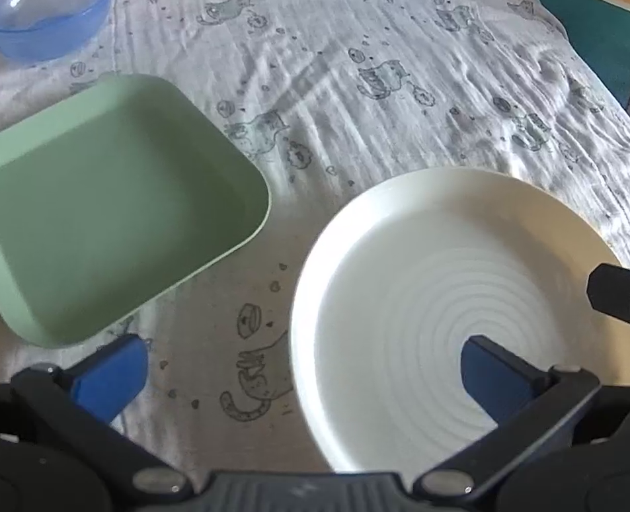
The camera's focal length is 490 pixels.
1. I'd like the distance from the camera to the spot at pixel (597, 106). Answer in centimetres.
34.8 cm.
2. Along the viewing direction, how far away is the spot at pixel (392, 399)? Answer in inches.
About 8.1 in from the camera.
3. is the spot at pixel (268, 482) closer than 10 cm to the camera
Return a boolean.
True
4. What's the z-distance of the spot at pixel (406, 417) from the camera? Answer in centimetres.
The camera is 20.2 cm from the spot at pixel (406, 417).
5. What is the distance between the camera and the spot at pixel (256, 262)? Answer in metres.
Roughly 0.232 m from the viewpoint.
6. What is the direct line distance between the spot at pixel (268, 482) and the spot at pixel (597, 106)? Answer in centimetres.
About 40.5 cm.
